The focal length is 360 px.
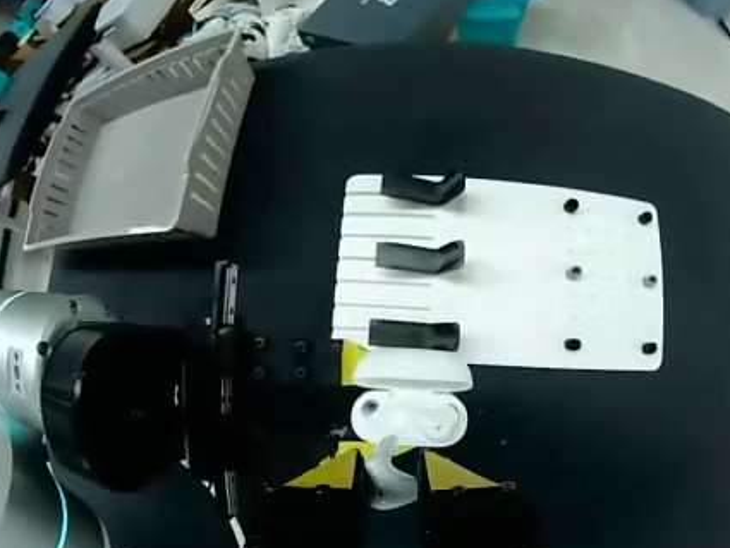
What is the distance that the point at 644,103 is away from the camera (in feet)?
0.957

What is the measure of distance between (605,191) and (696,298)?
144 millimetres

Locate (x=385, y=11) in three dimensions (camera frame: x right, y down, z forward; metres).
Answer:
(0.026, -0.483, 0.534)

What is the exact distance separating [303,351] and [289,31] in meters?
0.775

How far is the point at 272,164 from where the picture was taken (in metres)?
0.357

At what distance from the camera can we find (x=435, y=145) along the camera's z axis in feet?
1.065

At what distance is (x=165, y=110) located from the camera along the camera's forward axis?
0.417 m

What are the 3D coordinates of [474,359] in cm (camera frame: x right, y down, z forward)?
(8.8, 6.8, 27.5)

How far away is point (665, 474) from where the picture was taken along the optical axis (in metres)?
0.218

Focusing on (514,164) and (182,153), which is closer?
(514,164)

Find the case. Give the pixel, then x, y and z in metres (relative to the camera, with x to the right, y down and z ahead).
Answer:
(411,418), at (0.018, 0.058, 0.138)

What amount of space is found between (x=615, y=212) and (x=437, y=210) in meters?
0.169

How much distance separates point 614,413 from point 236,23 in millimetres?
989

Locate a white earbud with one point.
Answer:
(385, 476)

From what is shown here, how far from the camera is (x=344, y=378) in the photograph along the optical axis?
15.4cm

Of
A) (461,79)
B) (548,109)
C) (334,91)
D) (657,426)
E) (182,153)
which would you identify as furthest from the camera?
(182,153)

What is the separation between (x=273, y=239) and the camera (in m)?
0.338

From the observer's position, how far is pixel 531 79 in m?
0.321

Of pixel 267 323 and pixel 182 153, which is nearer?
pixel 267 323
